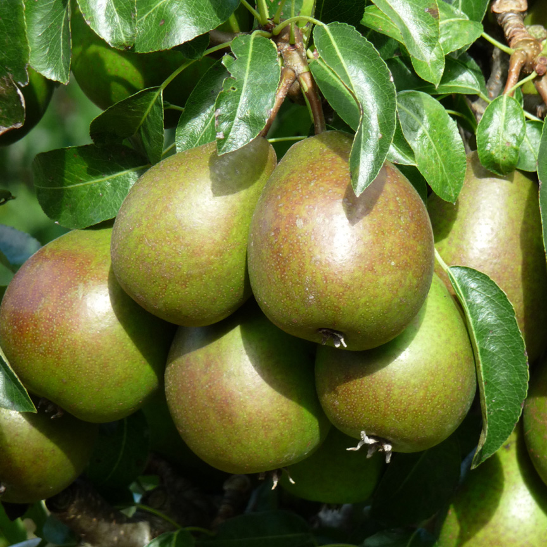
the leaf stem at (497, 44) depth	45.3 cm.
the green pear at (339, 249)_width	6.4 cm.
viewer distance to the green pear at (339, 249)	34.8 cm.
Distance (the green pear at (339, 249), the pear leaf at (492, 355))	8.3 cm.
